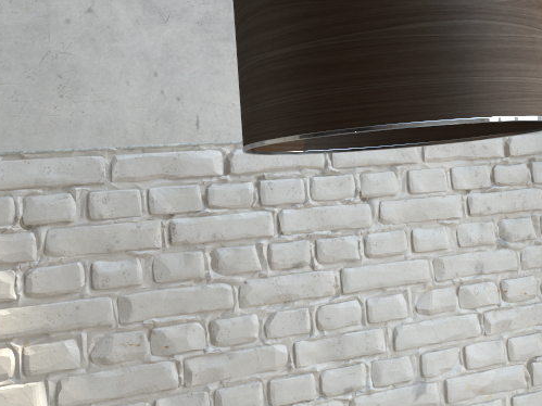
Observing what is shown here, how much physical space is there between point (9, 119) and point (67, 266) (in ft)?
1.11

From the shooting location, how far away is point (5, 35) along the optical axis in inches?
82.7

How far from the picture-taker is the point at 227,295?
7.48ft

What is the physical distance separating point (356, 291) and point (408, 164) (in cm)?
36

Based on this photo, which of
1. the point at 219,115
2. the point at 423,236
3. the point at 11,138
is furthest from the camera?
the point at 423,236

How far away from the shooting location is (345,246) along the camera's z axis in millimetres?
2402

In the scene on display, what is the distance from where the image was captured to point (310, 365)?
2363 millimetres

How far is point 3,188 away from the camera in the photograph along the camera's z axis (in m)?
2.09

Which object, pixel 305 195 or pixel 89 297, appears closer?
pixel 89 297

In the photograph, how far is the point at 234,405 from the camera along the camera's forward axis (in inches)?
89.6

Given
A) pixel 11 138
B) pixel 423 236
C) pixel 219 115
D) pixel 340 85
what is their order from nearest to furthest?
pixel 340 85, pixel 11 138, pixel 219 115, pixel 423 236

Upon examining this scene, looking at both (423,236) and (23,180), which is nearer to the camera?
(23,180)

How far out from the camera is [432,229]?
8.26 feet

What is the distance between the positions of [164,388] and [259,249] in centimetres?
37

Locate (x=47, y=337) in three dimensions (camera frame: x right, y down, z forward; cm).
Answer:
(-47, 28, 213)

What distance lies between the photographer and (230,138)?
7.53 feet

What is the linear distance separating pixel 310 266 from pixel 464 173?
0.51 m

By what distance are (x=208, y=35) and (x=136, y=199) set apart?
0.42 metres

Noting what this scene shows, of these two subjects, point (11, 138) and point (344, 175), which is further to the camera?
point (344, 175)

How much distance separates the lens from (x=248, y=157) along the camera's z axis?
2311mm

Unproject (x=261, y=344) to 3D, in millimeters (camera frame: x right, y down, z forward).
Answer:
(-20, 326, 2315)

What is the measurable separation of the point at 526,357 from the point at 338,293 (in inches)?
23.2

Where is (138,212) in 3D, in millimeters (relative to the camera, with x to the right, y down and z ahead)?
(-294, 18, 2203)
